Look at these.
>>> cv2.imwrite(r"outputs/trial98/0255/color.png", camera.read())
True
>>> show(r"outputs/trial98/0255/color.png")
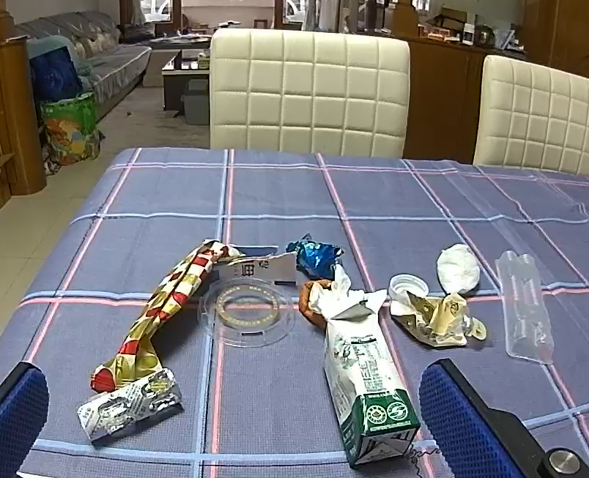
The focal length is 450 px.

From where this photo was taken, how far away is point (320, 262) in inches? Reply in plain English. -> The camera is 17.2 inches from point (320, 262).
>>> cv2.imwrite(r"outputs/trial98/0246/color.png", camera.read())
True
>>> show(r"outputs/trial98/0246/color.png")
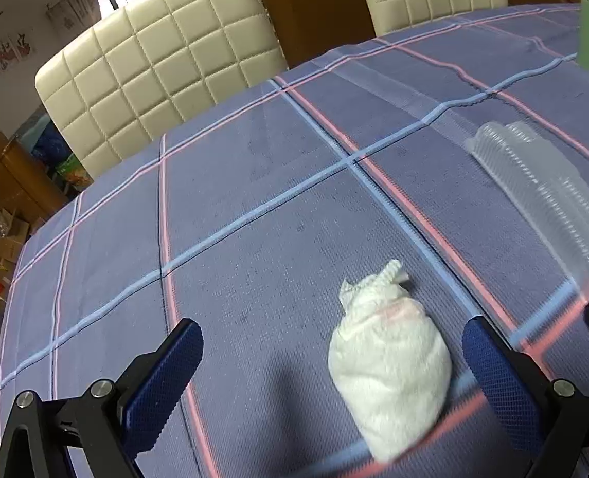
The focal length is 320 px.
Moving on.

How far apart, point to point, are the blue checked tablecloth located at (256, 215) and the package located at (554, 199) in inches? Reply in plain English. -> About 7.3 inches, straight-line.
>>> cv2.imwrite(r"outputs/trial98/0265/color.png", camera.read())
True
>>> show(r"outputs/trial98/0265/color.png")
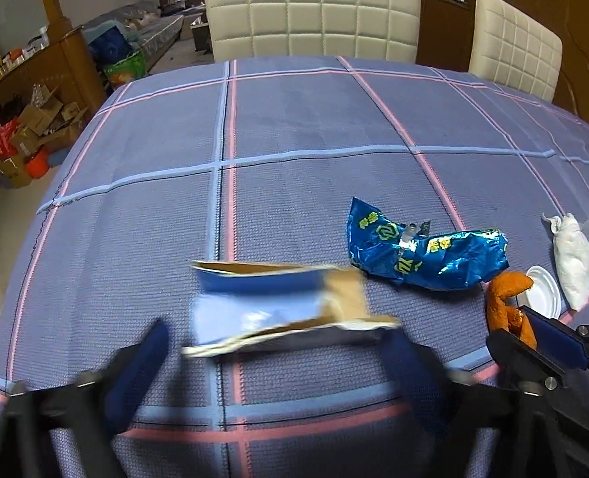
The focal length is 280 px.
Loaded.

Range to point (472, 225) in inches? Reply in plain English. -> Approximately 6.5 inches.
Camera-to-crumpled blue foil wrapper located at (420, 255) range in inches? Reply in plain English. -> It's about 4.7 inches away.
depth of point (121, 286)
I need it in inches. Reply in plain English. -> 5.4 inches, roughly.
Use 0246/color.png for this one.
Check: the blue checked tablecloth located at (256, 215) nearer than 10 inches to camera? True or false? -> true
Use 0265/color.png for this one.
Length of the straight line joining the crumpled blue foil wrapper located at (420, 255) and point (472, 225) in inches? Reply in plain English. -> About 3.2 inches.
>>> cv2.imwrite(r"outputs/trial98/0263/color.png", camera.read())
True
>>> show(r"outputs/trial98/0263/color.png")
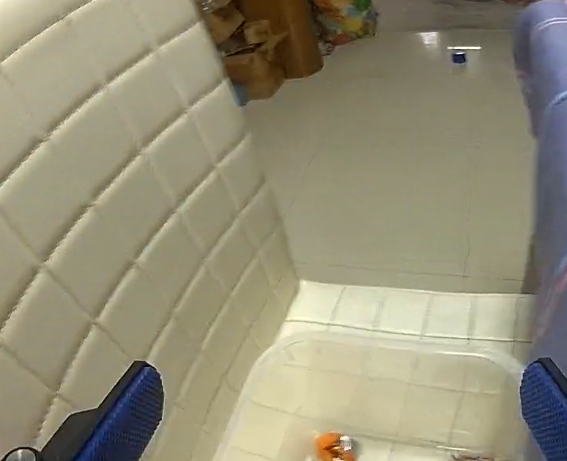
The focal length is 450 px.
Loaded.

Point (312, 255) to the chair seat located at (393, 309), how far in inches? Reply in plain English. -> That's roughly 30.6 inches.
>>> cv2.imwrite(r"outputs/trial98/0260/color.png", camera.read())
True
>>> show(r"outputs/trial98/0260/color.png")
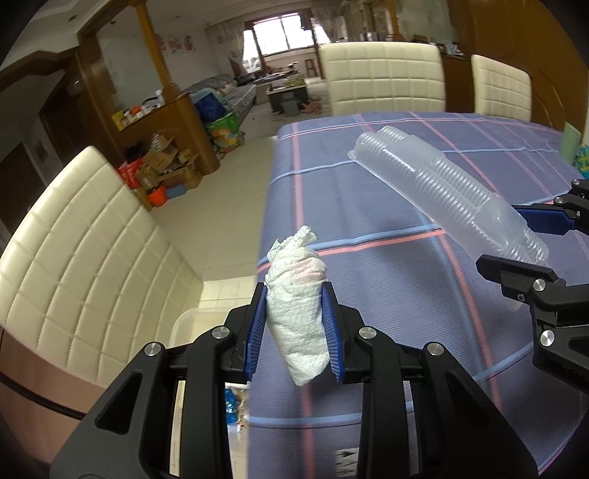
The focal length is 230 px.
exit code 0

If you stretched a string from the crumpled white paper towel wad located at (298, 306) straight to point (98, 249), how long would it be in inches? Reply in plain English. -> Best guess: 16.6 inches.
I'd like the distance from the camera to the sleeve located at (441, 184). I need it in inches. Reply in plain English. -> About 4.7 inches from the camera.
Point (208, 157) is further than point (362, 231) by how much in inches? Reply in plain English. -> That's about 72.9 inches.
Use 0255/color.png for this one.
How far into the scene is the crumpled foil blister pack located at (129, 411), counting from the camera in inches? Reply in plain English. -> I'd say 10.8 inches.
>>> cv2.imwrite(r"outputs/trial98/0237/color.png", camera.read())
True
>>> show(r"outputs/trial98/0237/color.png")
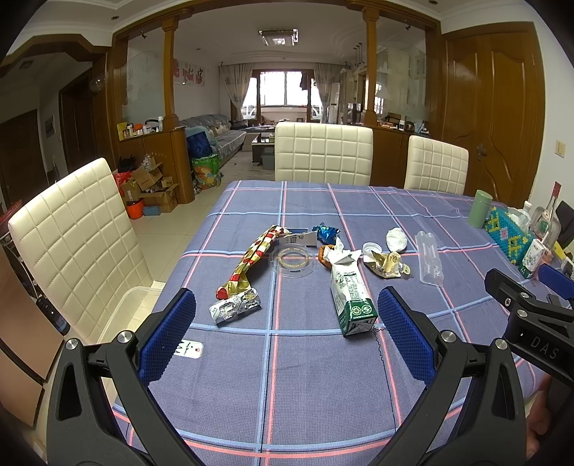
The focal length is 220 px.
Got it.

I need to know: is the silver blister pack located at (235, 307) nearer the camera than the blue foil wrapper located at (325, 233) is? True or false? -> true
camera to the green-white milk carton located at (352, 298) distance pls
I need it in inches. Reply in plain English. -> 10.6 inches.
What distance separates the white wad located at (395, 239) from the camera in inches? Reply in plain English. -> Around 17.1 inches.
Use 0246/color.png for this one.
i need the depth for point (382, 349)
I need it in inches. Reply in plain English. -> The camera is 4.3 inches from point (382, 349).
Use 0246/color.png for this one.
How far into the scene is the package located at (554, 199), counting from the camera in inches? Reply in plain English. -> 4.7 inches or so.
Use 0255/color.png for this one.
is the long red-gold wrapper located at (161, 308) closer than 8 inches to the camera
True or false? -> false
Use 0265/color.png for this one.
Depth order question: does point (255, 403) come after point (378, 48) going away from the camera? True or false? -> false
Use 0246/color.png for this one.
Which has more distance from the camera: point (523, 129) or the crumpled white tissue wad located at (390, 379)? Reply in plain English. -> My answer is point (523, 129).
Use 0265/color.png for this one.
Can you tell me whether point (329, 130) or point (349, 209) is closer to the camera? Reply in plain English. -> It looks like point (349, 209) is nearer.
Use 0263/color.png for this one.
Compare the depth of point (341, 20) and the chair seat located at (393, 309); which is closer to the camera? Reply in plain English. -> Looks like the chair seat located at (393, 309).
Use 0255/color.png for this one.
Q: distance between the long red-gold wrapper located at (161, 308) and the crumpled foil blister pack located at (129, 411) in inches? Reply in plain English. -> roughly 3.6 inches
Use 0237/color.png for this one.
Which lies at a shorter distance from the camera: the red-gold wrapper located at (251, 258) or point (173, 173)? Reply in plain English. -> Looks like the red-gold wrapper located at (251, 258).
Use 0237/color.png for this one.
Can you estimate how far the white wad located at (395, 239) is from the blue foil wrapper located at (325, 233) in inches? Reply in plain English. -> Somewhere around 6.2 inches.
